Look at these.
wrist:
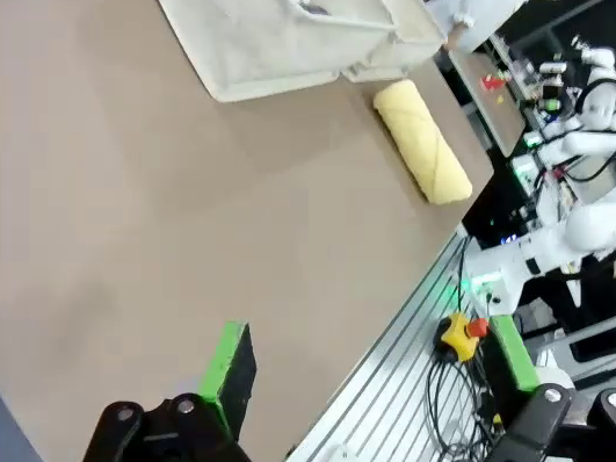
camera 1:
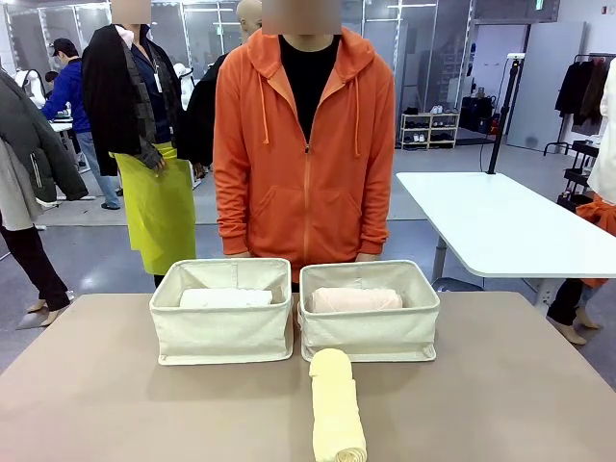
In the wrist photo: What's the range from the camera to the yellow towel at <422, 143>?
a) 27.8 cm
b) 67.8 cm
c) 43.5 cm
b
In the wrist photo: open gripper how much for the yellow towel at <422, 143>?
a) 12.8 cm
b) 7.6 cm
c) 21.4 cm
b
